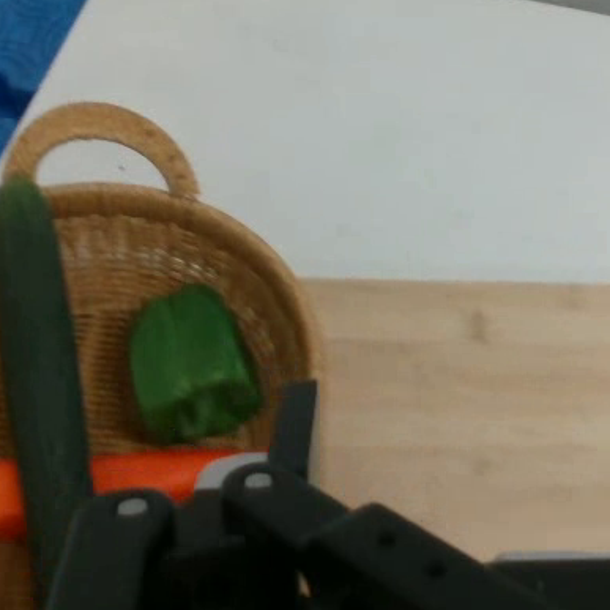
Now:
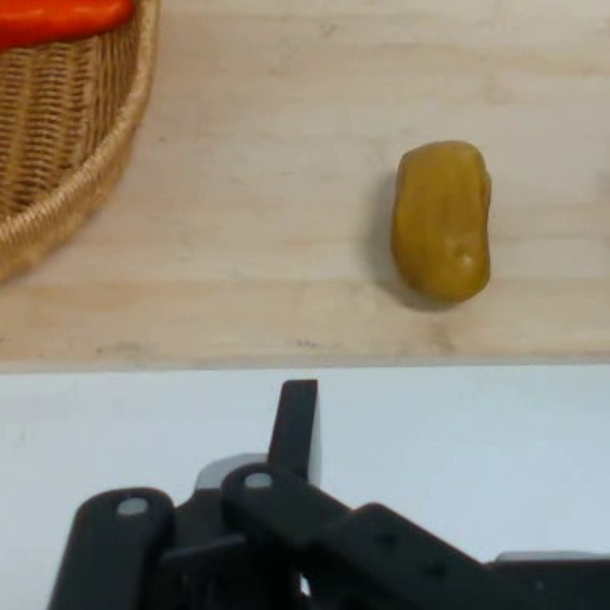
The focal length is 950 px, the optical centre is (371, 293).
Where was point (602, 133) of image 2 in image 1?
out of view
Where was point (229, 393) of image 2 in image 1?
out of view
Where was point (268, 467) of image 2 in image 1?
on the gripper
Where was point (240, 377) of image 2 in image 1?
out of view
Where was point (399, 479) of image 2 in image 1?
out of view
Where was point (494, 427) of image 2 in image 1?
out of view
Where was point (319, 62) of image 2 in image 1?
[472, 513]
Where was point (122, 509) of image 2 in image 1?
on the gripper
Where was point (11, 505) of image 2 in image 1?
out of view
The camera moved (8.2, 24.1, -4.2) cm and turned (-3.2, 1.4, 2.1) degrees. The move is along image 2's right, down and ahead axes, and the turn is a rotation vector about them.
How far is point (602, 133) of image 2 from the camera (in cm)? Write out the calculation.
Match in image 1: out of view, so can't triangulate
Depth ≈ 58.8 cm
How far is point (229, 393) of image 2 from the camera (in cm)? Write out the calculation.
Match in image 1: out of view, so can't triangulate
Depth ≈ 50.6 cm
